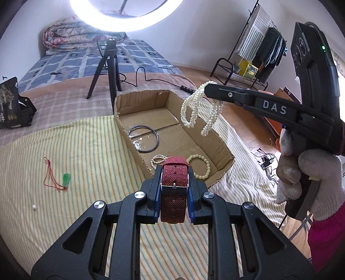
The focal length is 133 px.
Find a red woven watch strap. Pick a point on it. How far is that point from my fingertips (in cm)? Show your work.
Where the fingertips would meet: pixel (172, 170), depth ~ 13.1 cm
Red woven watch strap: pixel (173, 206), depth ~ 9.0 cm
Ahead = object depth - fingertip depth = 9.0 - 13.1 = -4.1 cm
Right of the fingertips ~ 0.1 cm
Down from the fingertips ~ 1.9 cm
Straight-line distance = sqrt(ahead**2 + right**2 + down**2) = sqrt((-4.1)**2 + 0.1**2 + 1.9**2) = 4.5 cm
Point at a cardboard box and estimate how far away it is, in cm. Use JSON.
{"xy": [127, 137], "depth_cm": 22.3}
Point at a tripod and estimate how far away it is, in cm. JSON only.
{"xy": [112, 73], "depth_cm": 27.7}
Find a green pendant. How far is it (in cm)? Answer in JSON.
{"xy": [64, 178], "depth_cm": 17.7}
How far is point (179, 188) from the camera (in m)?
0.089
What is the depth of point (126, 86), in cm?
43.1
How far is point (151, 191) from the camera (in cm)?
8.3
